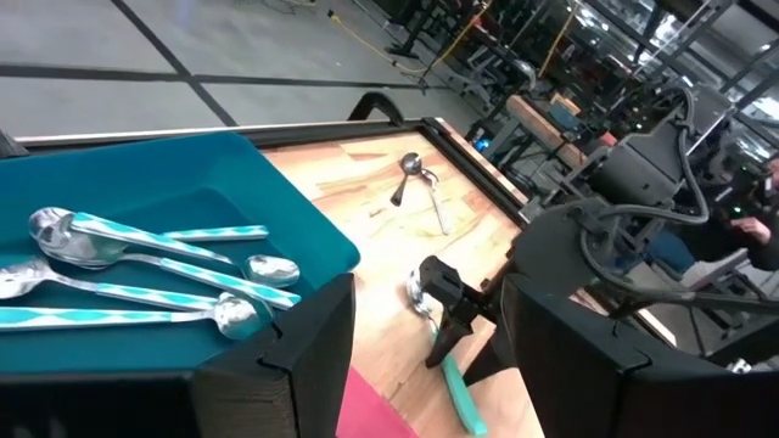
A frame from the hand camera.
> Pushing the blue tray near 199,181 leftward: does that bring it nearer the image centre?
no
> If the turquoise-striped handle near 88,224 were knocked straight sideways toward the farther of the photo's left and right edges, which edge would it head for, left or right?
right
